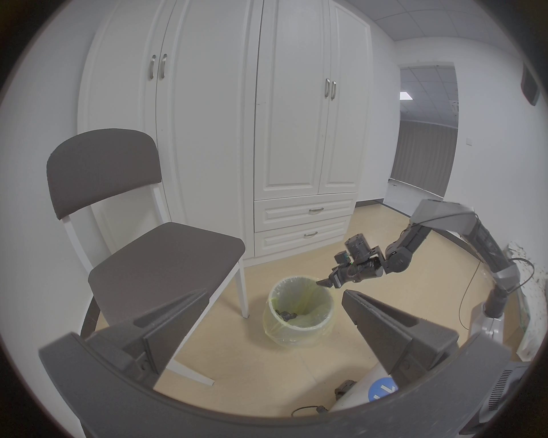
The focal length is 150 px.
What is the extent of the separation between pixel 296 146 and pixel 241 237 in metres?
0.55

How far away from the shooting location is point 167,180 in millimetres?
519

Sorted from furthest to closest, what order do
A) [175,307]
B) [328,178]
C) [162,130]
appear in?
1. [328,178]
2. [162,130]
3. [175,307]

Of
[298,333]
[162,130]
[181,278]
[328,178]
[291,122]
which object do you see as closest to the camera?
[181,278]

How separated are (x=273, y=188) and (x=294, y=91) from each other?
48.1 cm

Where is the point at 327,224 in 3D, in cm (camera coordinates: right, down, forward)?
(38.8, 3.6, 103.1)

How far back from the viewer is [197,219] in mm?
649

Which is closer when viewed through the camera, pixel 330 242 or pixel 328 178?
pixel 328 178

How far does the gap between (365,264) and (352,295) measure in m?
0.33

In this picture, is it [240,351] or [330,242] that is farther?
[330,242]

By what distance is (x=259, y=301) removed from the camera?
700 mm

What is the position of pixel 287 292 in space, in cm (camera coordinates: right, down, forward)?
(5.5, 29.3, 55.3)

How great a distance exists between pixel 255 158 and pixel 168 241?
48.3 centimetres

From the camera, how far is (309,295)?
557mm

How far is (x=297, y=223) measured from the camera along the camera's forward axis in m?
0.90

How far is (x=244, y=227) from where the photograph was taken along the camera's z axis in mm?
771

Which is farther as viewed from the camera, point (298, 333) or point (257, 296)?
point (257, 296)

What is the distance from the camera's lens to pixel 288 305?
56.2 cm

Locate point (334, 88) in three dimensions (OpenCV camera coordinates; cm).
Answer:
(32.8, -70.5, 59.6)

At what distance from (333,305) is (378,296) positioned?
1.679 feet

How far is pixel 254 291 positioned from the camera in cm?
75.7

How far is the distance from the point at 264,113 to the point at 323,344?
1030 mm

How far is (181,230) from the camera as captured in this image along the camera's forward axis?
18.26 inches
